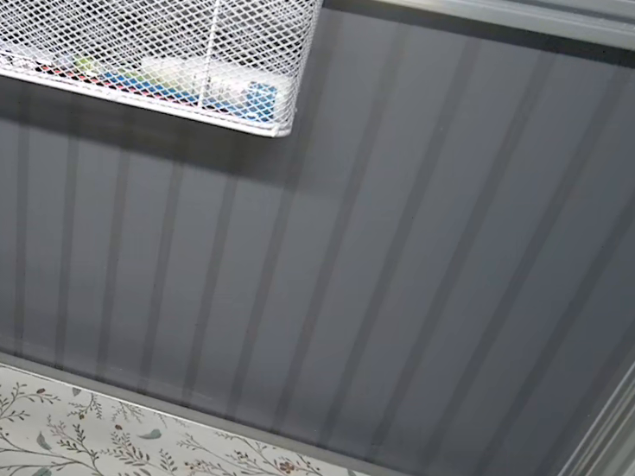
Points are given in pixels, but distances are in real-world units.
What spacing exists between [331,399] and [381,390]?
0.056 metres

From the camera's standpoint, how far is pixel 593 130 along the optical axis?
0.576 metres

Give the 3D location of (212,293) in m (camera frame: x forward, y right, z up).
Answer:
(0.637, -0.118, -0.058)

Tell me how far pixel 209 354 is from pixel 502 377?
1.008ft

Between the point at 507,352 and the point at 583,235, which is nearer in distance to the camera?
the point at 583,235

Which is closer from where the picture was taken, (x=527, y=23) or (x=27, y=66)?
(x=27, y=66)

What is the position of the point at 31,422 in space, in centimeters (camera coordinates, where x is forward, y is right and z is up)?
(56.5, -30.7, -18.8)

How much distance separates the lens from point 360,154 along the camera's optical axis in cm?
58.0

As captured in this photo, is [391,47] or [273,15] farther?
[391,47]

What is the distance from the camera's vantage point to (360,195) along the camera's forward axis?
0.595 m

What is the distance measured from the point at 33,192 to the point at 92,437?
10.35 inches

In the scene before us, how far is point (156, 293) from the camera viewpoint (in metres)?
0.637

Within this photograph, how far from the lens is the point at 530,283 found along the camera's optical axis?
24.82 inches

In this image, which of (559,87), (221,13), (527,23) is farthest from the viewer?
(559,87)

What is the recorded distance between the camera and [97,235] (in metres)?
0.610

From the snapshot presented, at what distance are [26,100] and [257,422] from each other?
1.433 feet

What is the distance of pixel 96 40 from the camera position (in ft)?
1.384

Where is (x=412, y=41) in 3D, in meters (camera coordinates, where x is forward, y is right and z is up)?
(0.545, 0.070, 0.151)

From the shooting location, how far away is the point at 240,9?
41.9cm

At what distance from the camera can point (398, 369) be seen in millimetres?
670

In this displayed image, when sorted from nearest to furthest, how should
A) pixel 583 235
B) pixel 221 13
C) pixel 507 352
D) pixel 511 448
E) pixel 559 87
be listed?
pixel 221 13, pixel 559 87, pixel 583 235, pixel 507 352, pixel 511 448

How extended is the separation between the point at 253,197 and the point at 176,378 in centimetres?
24.0

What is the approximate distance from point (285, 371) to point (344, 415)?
0.086m
